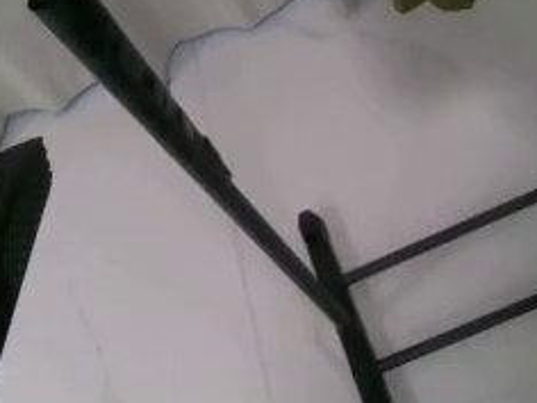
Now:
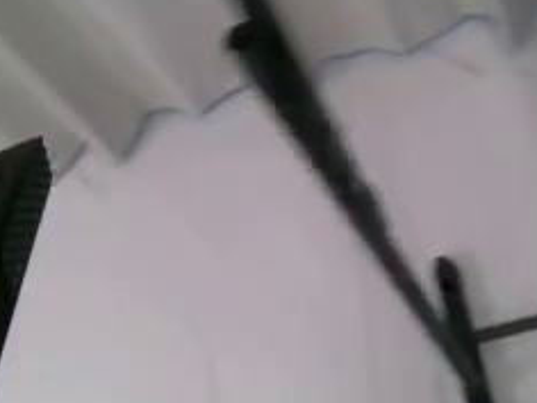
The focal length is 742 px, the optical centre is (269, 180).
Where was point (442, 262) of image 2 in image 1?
[305, 217]
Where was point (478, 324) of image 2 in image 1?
[345, 269]
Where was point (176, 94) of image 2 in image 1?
[33, 94]
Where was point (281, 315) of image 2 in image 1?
[161, 291]
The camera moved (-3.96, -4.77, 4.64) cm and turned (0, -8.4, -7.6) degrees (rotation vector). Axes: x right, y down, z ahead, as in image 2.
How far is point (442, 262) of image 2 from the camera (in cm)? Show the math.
In image 1: (305, 217)
Lens distortion: small
Corrected for the turn = (305, 217) rotated by (0, 8.4, 7.6) degrees = (410, 229)
Shift in y = 229 - 262 = -33 px
Pixels from centre = 229 - 180 = 49 px
Depth = (focal length * move down - pixels from centre * move ahead) / shift = (742 * (-4.77) - 49 * 4.64) / (-33) = (-3539.34 - 227.36) / (-33) = -3766.7 / (-33) = 114.1 cm
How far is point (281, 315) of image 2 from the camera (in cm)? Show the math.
In image 1: (161, 291)
Lens distortion: small
Corrected for the turn = (161, 291) rotated by (0, 8.4, 7.6) degrees = (257, 282)
Shift in y = 282 - 315 = -33 px
Pixels from centre = 282 - 180 = 102 px
Depth = (focal length * move down - pixels from centre * move ahead) / shift = (742 * (-4.77) - 102 * 4.64) / (-33) = (-3539.34 - 473.28) / (-33) = -4012.62 / (-33) = 121.6 cm
